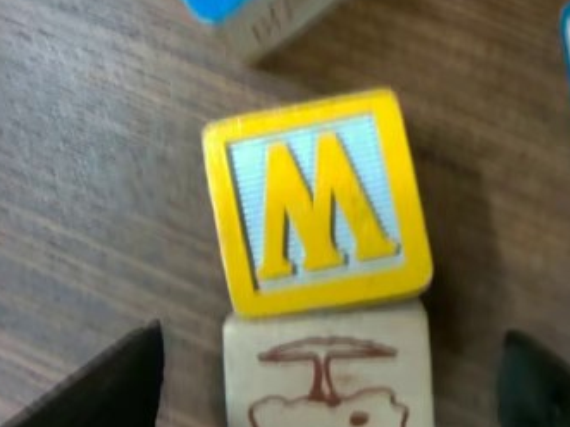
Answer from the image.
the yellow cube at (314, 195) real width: 0.029 metres.
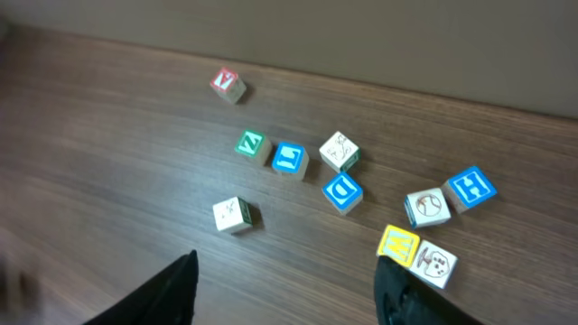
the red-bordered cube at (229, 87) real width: 0.041 metres.
